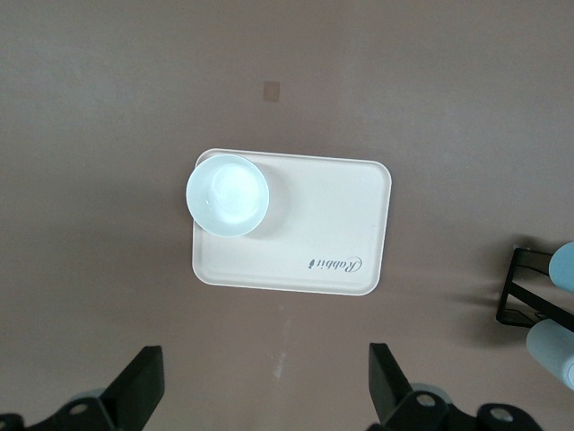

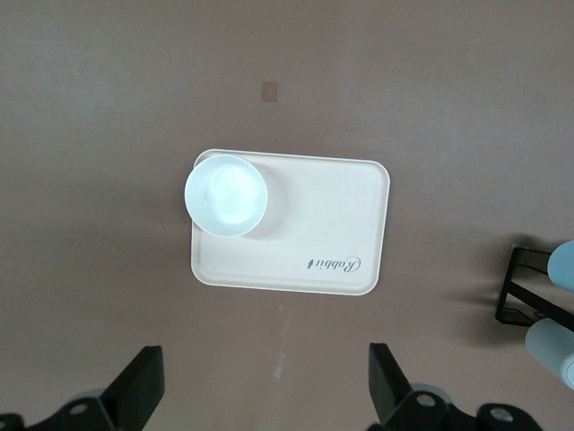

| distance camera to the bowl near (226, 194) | 21 in. |
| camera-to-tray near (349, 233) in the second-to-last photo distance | 22 in. |
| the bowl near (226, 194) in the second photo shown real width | 5 in. |
